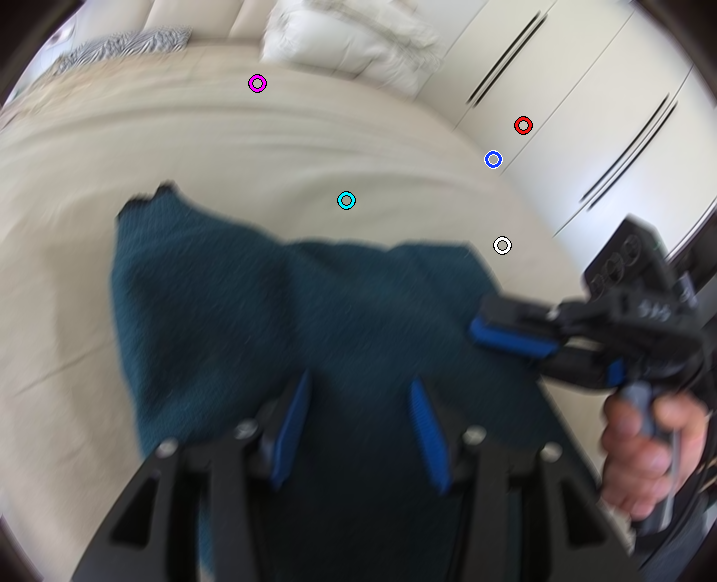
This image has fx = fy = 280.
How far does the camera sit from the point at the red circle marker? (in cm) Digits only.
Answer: 114.7
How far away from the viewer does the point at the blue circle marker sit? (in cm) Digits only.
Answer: 139.7
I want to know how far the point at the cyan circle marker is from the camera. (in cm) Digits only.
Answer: 23.3
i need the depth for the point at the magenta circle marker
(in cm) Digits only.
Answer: 37.1
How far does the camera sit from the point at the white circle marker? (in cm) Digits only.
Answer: 34.6
